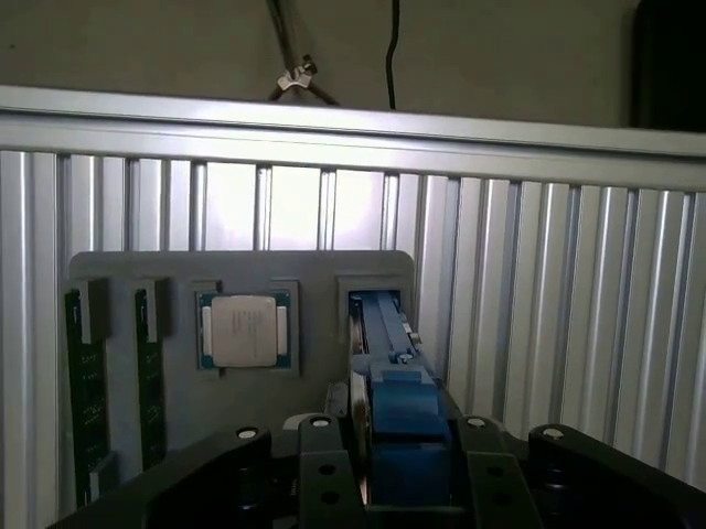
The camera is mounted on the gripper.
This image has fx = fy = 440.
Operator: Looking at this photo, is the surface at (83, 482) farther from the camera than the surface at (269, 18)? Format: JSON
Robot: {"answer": false}
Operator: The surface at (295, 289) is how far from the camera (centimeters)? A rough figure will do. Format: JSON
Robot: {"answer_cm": 26}
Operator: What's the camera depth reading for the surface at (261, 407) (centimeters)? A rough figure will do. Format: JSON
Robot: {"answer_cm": 27}
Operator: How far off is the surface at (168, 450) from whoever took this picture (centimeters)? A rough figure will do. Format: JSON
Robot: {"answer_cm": 27}
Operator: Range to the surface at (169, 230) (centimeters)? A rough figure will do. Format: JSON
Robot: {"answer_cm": 27}
